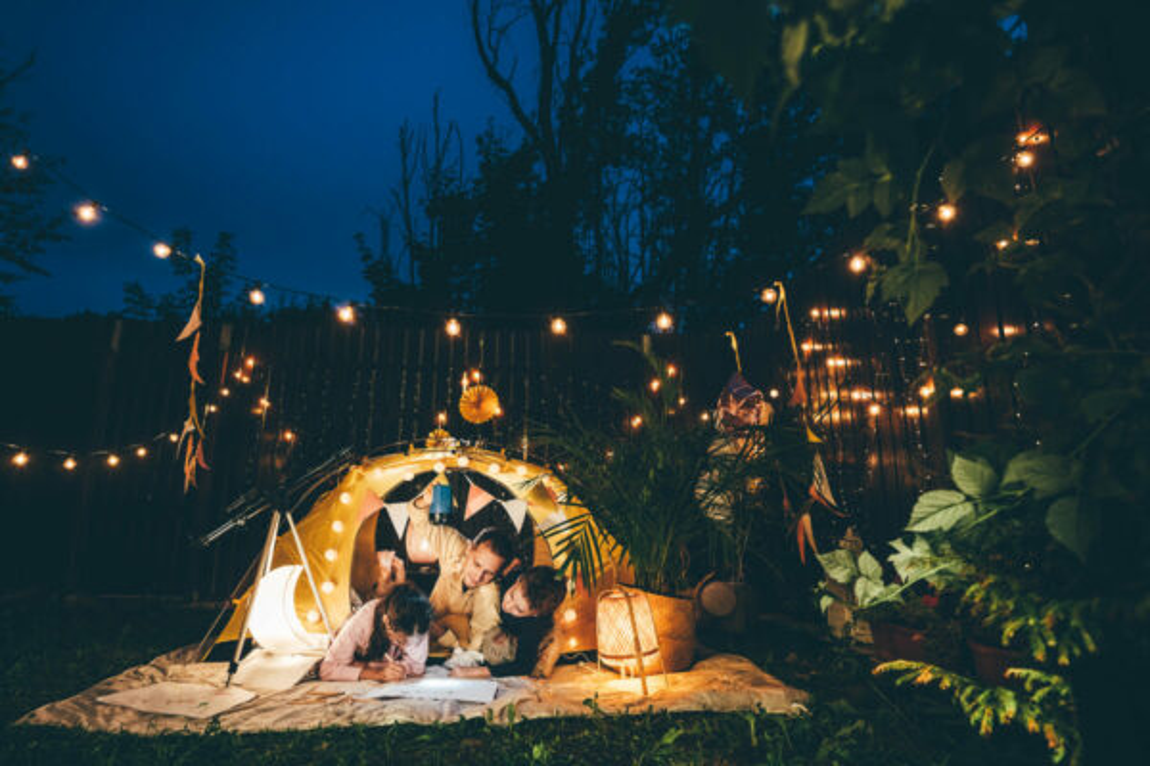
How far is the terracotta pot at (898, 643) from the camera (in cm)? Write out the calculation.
Endpoints: (872, 640), (924, 640)
Physical span ≈ 20.3 cm
Span in the image = 924 − 872 = 52 px
Focal length ≈ 510 px
Distance = focal length × physical span ÷ span in the image = 510 × 20.3 ÷ 52 = 199.1 cm
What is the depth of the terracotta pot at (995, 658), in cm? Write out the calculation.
Endpoints: (971, 660), (1023, 660)
Physical span ≈ 15.2 cm
Span in the image = 1023 − 971 = 52 px
Distance = focal length × physical span ÷ span in the image = 510 × 15.2 ÷ 52 = 149.1 cm
